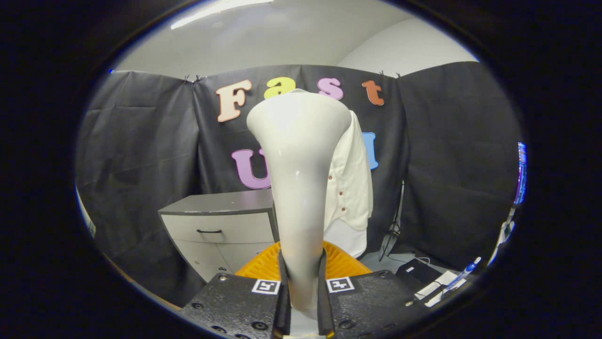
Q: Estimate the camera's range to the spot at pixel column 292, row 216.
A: about 9.8 centimetres
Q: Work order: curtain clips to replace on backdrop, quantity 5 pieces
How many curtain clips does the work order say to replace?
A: The work order says to replace 5 pieces.
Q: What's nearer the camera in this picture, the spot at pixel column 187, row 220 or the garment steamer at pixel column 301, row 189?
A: the garment steamer at pixel column 301, row 189
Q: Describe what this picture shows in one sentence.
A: A black gripper holds a smooth white object with a flared end in front of a white buttoned garment, with a grey cabinet and black curtains decorated with colourful letters behind.
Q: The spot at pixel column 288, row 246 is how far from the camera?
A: about 10.0 centimetres
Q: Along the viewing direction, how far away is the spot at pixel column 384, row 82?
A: about 99.8 centimetres
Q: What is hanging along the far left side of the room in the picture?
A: A black curtain
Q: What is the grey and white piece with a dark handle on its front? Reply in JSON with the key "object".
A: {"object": "cabinet"}
